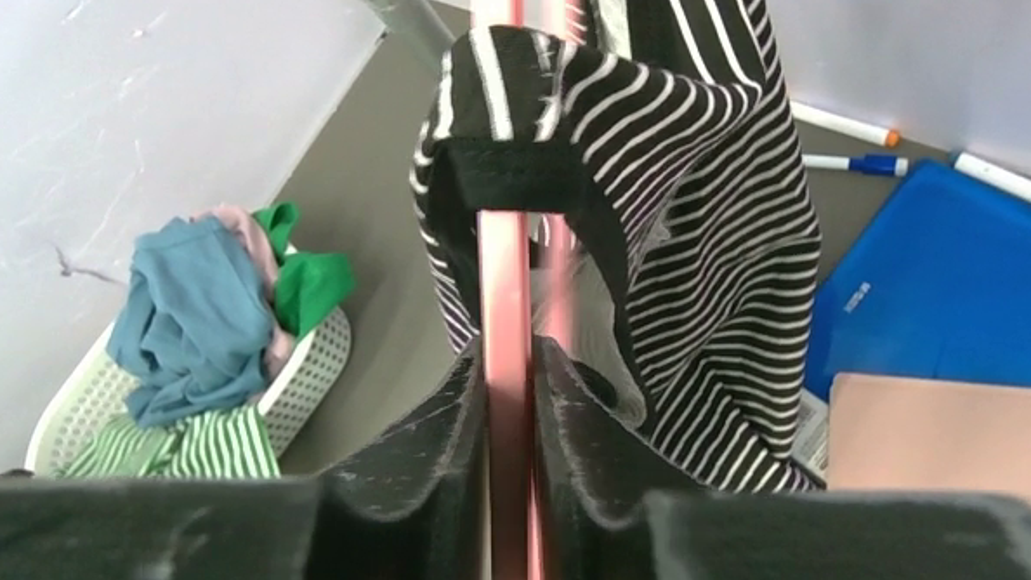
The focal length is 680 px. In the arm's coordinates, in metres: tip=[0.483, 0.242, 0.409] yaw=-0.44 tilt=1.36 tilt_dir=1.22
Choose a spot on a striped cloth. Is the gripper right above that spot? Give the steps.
Striped cloth: at (613, 141)
Going straight down, the gripper lands at: (741, 519)
Offset right in the image ~ 0.033 m (as if seen from straight overhead; perspective puts the point's pixel left of the landing spot)
Offset up in the image ~ 0.028 m
Image right, in the arm's axes = (cos(yaw), sin(yaw)) = (cos(-0.44), sin(-0.44)) = (0.905, -0.426)
Image up, in the arm's axes = (-sin(yaw), cos(yaw)) = (0.426, 0.905)
Move = offset right * image right + offset up * image up = 0.033 * (0.905, -0.426) + 0.028 * (0.426, 0.905) = (0.042, 0.011) m
New position = tip + move = (0.483, 0.242) + (0.042, 0.011) = (0.525, 0.253) m
Distance to move = sqrt(0.042**2 + 0.011**2) = 0.043 m
Lined up (within 0.02 m)? 0.043 >= 0.02, so no
